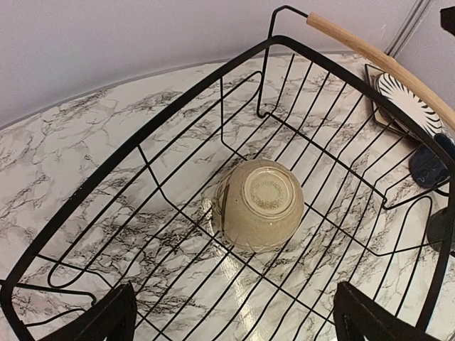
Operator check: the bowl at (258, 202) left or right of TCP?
right
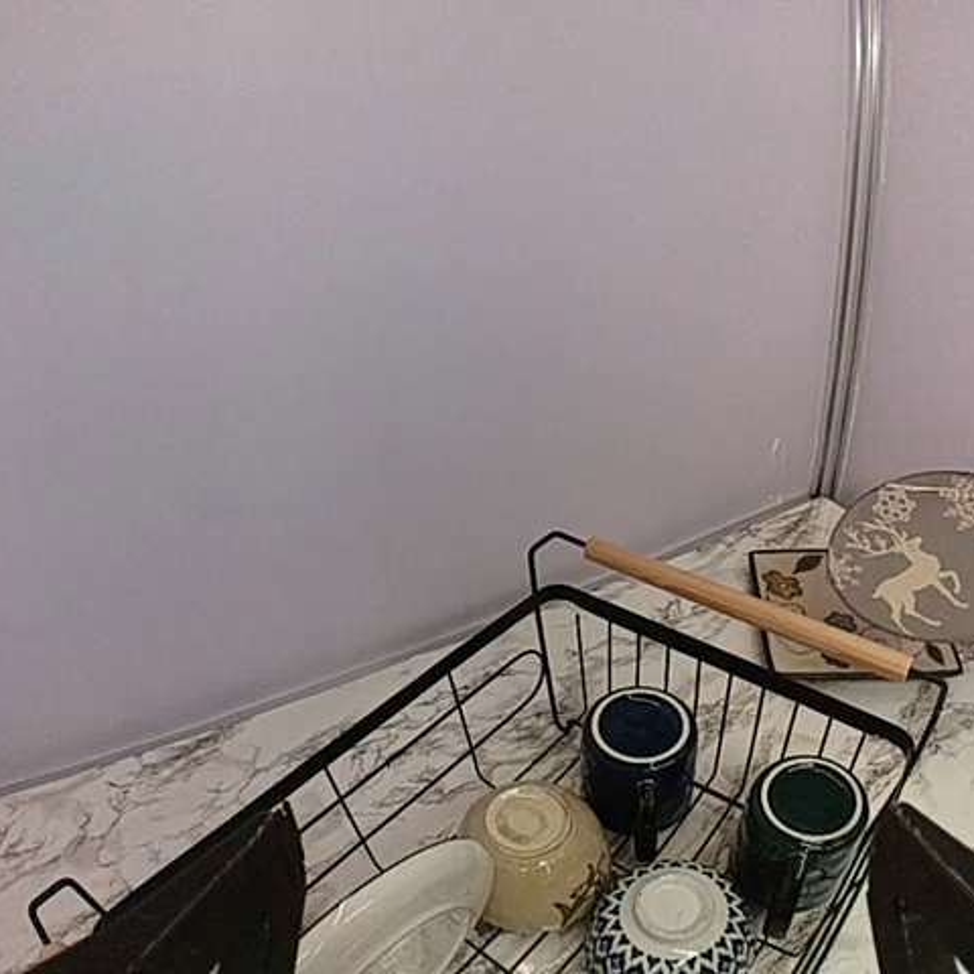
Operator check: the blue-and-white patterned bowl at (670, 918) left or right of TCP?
right
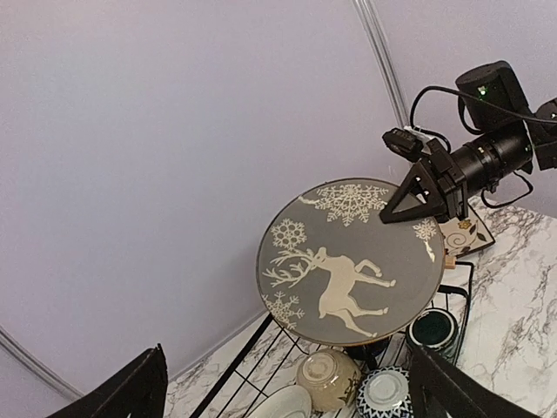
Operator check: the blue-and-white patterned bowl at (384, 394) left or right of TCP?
right
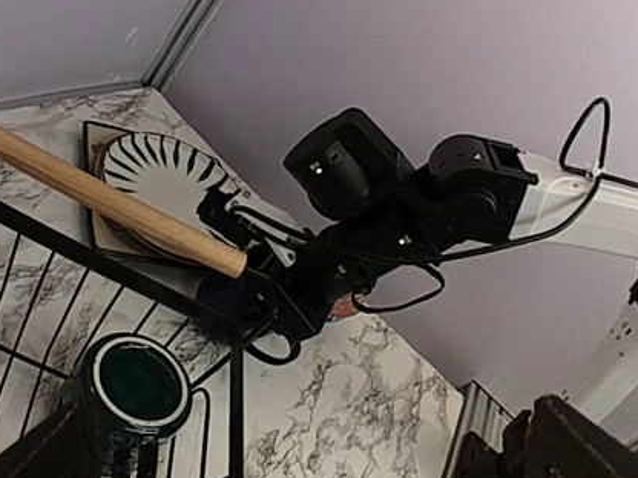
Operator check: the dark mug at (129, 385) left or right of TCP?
left
